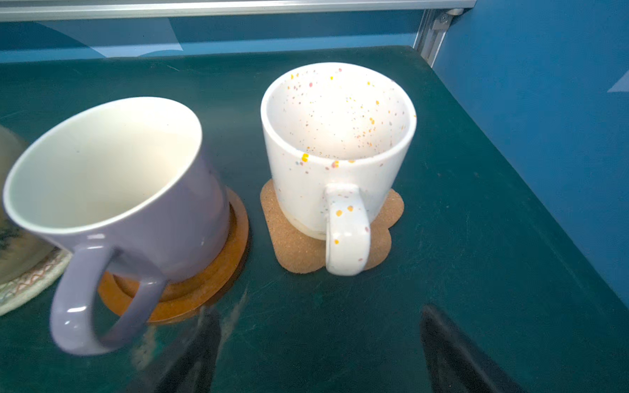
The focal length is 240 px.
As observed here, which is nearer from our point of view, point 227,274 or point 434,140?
point 227,274

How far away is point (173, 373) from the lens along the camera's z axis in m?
0.067

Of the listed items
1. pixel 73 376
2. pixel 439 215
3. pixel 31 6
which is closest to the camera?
pixel 73 376

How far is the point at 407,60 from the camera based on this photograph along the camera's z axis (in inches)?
14.88

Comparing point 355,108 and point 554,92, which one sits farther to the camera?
point 554,92

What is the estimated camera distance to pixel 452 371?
3.01 inches

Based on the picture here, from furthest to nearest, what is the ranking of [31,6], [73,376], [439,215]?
1. [31,6]
2. [439,215]
3. [73,376]

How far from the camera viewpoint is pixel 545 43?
0.234 meters

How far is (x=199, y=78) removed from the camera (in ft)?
1.075

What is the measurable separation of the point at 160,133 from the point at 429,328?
17.8 cm

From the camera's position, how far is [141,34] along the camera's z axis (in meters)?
0.342

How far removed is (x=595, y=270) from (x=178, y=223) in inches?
12.18

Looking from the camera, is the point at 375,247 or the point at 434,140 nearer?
the point at 375,247

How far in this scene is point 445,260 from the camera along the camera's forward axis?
0.196 metres

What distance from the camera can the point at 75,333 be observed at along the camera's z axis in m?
0.095

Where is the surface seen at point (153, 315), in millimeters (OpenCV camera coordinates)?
(-106, 73, 161)

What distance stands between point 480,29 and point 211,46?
15.43 inches

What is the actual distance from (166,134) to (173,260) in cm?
7.6

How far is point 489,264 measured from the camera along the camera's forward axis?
0.643ft

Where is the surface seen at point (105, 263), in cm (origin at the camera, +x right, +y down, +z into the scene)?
(-9.0, 2.7, 10.5)

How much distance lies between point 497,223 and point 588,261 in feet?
0.229

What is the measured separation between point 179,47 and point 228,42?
0.076m

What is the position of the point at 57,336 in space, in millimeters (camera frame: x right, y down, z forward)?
(-98, 50, 94)
